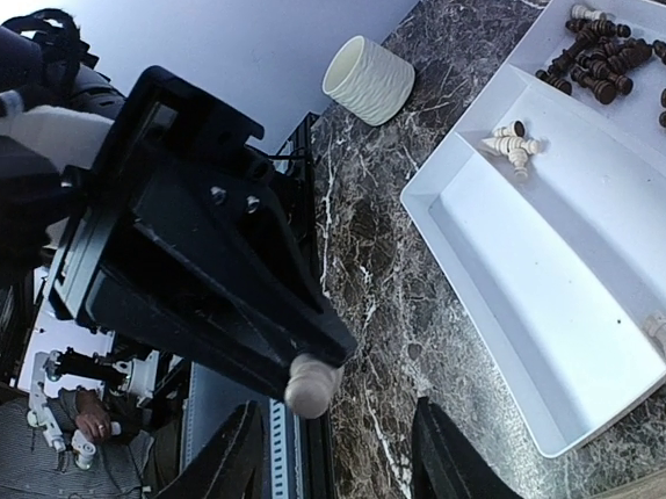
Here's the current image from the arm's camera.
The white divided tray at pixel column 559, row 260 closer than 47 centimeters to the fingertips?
Yes

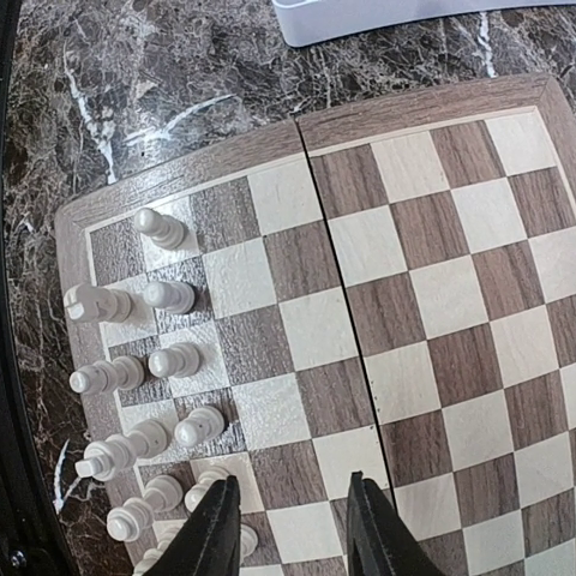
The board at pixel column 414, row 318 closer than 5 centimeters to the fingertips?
No

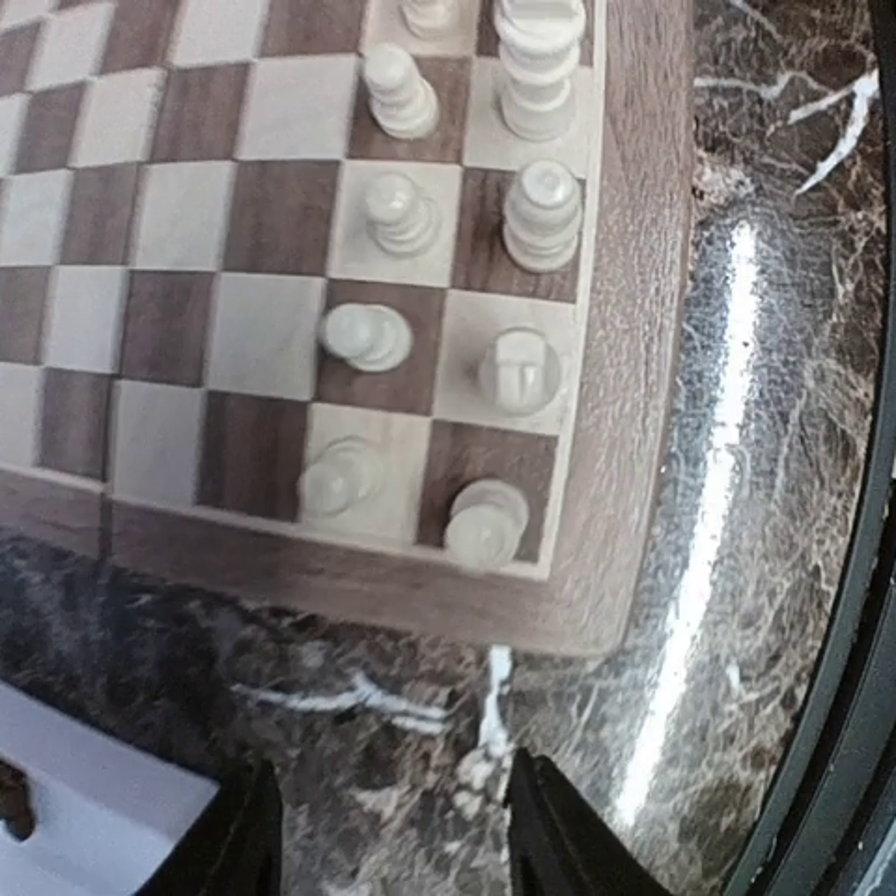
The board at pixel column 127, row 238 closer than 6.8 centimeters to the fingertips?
No

